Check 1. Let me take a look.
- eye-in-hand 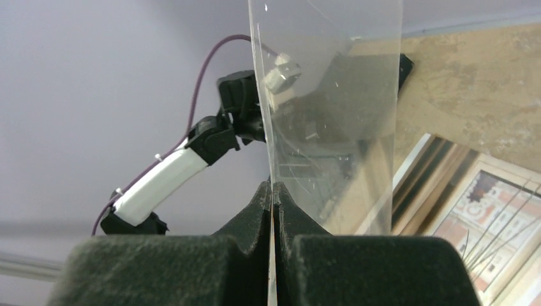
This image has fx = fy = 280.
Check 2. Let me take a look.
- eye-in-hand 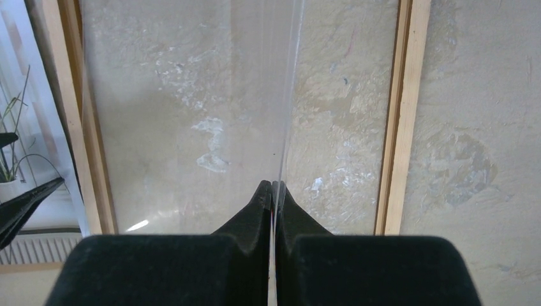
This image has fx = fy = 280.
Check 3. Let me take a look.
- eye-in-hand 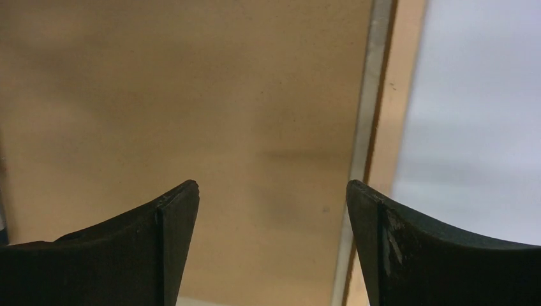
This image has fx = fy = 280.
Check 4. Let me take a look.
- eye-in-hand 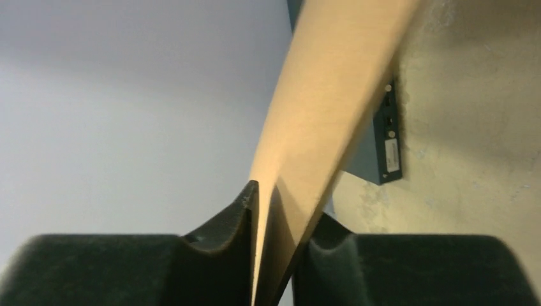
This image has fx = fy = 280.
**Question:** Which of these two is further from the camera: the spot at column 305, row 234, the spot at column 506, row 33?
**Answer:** spot at column 506, row 33

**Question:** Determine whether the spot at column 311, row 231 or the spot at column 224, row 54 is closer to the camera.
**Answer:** spot at column 311, row 231

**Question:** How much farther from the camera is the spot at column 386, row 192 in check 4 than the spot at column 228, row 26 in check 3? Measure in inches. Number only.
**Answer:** 11.9

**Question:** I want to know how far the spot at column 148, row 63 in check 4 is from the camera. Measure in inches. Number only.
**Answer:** 23.9

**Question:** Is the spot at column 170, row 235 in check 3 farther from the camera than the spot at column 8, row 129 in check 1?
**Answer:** No

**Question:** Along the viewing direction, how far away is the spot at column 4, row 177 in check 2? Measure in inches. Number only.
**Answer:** 12.4

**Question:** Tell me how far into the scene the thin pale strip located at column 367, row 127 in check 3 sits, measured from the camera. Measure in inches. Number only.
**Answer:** 7.5

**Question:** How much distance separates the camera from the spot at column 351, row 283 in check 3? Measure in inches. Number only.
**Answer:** 7.9

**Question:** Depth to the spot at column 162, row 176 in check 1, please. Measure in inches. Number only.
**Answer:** 19.2

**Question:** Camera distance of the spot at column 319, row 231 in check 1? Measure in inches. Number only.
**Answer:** 3.2

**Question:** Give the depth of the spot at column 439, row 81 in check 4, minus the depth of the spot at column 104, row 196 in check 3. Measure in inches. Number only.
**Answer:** 3.8

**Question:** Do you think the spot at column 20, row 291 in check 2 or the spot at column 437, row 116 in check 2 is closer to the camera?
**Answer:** spot at column 437, row 116 in check 2

